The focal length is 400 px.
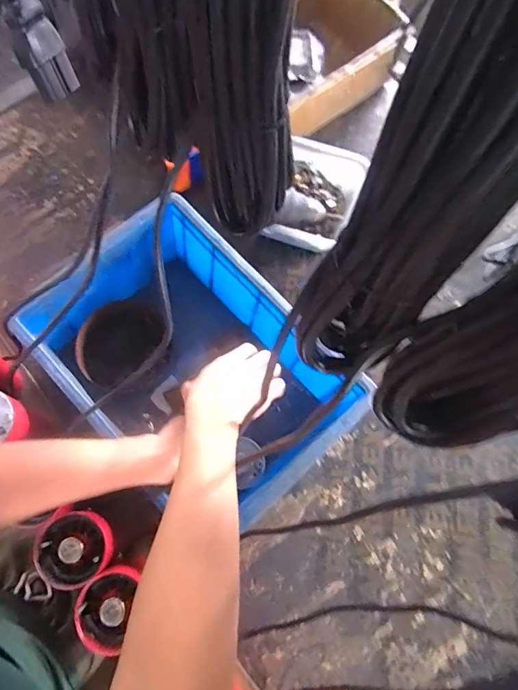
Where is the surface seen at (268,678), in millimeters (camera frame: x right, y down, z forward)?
(9, 460, 504)

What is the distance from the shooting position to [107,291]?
1.947ft

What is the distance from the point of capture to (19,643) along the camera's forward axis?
33.1cm

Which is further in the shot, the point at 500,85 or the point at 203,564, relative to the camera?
the point at 203,564

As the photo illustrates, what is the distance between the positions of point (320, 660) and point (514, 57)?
2.145 feet

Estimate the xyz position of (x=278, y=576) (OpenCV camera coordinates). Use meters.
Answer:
(0.023, 0.342, 0.553)

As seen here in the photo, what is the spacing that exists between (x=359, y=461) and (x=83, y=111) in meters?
0.823

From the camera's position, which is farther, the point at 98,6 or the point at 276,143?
the point at 98,6

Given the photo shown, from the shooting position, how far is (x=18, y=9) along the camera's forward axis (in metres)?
0.198

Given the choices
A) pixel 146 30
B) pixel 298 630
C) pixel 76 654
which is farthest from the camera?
pixel 298 630

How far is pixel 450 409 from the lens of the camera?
255mm

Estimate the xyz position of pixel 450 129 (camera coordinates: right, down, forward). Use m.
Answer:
(0.057, -0.066, 0.144)

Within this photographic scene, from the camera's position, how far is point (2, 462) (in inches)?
11.40

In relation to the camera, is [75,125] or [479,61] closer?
[479,61]

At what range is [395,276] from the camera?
19.9 centimetres

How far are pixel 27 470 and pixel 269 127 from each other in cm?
31.1

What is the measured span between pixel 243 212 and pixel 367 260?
14.0cm

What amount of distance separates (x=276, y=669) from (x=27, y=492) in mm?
444

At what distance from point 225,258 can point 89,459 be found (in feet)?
1.109

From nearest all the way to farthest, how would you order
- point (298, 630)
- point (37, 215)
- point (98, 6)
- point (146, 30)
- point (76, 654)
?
point (146, 30), point (98, 6), point (76, 654), point (298, 630), point (37, 215)

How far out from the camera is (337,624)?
0.545 m

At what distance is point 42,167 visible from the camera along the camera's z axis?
741mm

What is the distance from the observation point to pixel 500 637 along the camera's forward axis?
55.1 centimetres
